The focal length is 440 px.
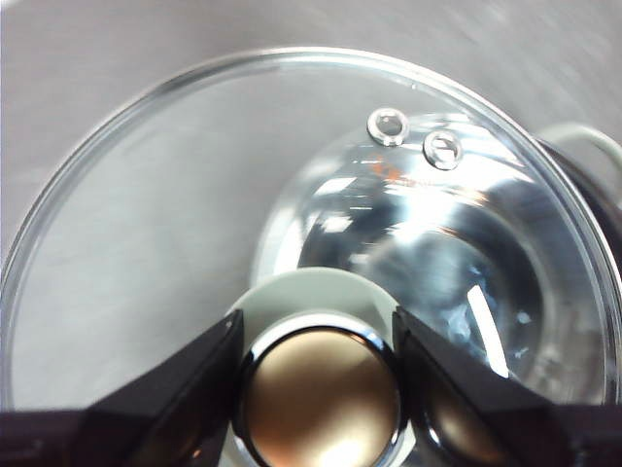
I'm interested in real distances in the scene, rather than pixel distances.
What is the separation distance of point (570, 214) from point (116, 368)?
0.40m

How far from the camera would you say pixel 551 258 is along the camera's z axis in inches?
7.03

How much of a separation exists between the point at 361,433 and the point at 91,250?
1.351ft

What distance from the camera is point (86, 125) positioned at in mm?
467

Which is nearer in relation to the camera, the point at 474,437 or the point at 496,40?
the point at 474,437

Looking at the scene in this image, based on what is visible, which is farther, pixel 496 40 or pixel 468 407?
pixel 496 40

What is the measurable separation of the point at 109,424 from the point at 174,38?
49.6 cm

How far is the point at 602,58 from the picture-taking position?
17.24 inches

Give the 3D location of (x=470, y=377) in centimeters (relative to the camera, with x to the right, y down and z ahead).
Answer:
(3.1, 2.9, 8.9)

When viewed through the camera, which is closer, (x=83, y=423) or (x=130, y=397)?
(x=83, y=423)

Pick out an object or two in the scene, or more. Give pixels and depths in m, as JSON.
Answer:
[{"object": "lid", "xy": [186, 215], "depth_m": 0.439}]

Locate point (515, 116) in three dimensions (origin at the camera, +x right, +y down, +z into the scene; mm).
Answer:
(193, -115, 434)

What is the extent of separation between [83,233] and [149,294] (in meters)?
0.09

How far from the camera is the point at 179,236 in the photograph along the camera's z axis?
1.429 feet

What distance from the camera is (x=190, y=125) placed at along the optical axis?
45.9 centimetres

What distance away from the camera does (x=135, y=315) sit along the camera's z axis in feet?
1.39

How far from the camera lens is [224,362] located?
0.10 meters

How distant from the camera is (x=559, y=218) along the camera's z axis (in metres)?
0.18
